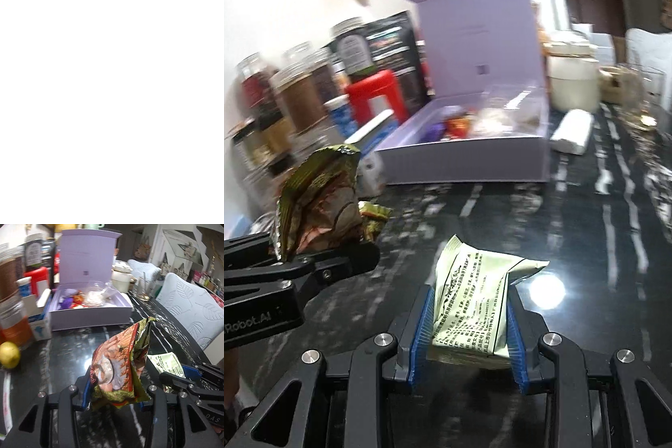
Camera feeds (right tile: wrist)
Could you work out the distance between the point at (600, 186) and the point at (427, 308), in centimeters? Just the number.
23.8
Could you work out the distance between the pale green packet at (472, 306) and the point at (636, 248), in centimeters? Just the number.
16.5
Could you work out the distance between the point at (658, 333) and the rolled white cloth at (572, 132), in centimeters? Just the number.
28.3
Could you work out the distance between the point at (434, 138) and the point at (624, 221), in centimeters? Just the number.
30.2
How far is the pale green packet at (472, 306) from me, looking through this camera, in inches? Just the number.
4.4
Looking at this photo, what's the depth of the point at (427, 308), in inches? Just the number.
3.9
